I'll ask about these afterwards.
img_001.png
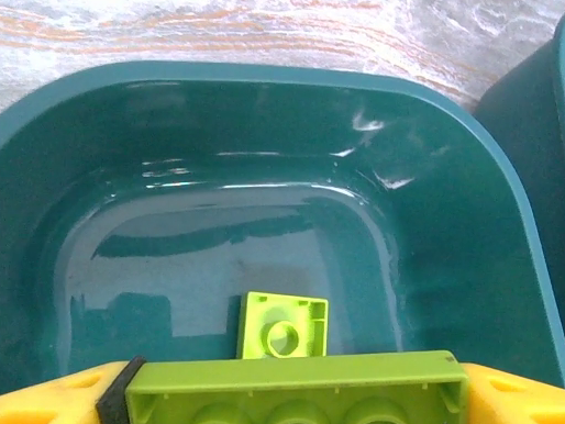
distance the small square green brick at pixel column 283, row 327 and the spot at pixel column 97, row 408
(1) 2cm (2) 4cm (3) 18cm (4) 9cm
4
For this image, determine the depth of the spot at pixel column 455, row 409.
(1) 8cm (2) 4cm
1
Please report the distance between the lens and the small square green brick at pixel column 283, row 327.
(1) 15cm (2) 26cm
1
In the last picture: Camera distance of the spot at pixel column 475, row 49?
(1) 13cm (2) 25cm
2
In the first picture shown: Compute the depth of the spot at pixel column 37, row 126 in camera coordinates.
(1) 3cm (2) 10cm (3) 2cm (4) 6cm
2
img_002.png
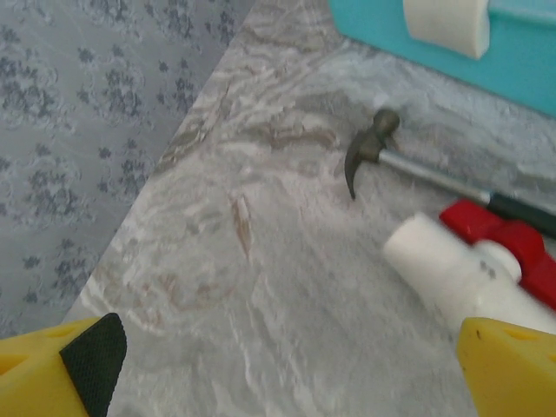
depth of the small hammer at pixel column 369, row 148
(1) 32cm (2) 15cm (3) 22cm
3
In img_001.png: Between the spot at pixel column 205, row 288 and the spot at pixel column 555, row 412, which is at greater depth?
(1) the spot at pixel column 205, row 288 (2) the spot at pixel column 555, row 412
1
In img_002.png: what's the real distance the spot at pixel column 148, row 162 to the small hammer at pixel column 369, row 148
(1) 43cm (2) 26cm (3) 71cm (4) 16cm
2
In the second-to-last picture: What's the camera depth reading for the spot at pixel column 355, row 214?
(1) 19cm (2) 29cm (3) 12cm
1
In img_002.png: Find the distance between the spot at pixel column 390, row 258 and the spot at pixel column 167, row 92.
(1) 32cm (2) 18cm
1
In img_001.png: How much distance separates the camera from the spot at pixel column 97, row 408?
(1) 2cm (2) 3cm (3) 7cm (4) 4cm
3
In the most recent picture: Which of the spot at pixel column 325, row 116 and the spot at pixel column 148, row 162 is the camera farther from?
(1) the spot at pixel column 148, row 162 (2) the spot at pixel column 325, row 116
1
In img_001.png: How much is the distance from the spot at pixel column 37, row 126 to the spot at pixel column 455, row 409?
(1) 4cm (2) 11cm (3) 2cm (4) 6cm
2
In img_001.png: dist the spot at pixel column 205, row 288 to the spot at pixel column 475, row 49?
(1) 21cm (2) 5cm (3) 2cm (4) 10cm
1
